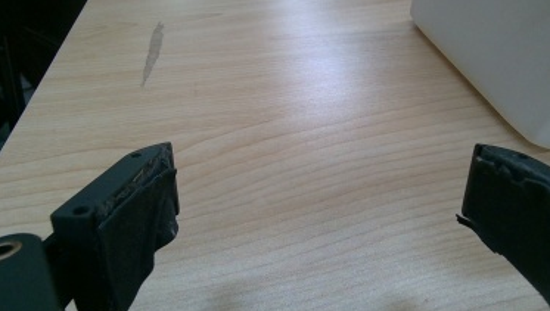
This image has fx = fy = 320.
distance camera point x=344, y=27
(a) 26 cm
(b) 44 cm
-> a
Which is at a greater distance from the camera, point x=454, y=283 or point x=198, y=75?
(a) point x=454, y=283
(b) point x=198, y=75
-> b
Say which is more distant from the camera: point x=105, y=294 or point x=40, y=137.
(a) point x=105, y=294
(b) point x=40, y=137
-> b
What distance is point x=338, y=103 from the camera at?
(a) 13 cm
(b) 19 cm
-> b
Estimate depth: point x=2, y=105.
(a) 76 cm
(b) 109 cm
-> b
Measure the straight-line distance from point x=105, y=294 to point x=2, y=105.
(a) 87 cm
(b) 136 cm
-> b
